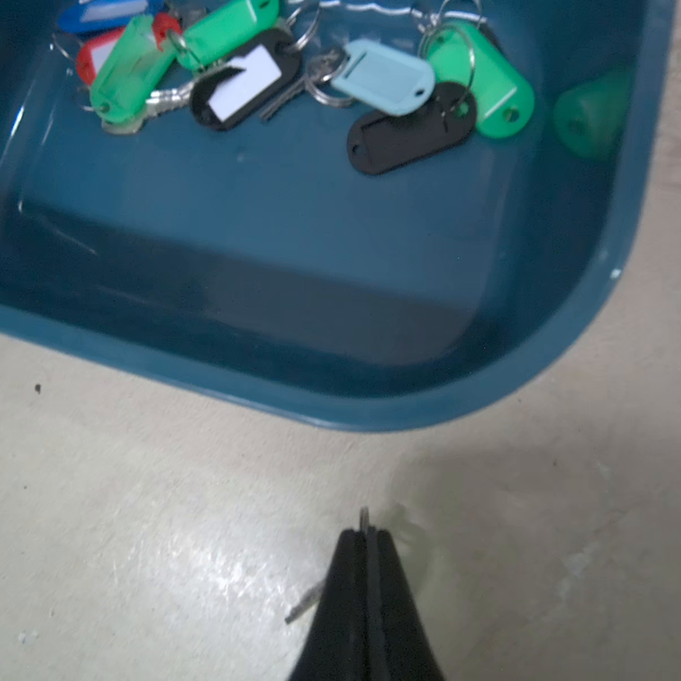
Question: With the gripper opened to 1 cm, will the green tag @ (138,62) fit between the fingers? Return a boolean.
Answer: False

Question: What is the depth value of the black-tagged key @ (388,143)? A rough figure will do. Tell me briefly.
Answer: 15 cm.

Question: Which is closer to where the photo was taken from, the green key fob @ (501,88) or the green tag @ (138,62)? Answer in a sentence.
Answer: The green key fob is closest.

